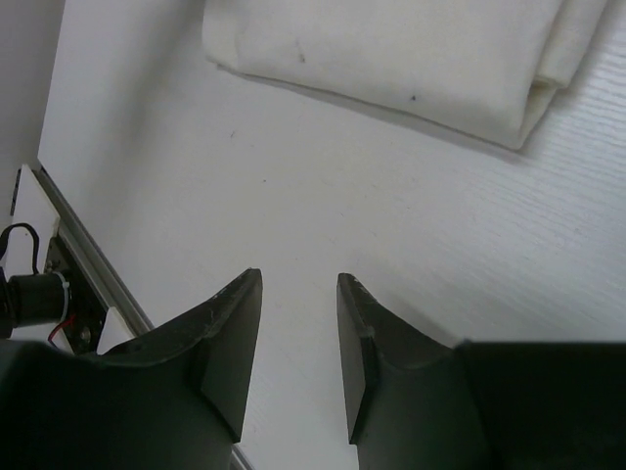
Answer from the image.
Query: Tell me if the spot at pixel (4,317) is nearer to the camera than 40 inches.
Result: Yes.
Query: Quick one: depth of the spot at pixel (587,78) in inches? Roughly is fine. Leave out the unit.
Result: 6
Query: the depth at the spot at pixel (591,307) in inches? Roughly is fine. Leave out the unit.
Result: 6
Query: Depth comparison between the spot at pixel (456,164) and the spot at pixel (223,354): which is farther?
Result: spot at pixel (456,164)
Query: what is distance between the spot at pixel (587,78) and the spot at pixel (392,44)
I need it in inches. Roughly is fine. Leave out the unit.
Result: 3
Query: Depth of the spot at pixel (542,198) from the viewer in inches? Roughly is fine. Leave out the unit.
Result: 6
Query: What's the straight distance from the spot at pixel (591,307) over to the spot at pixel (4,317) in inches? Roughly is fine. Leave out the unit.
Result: 21
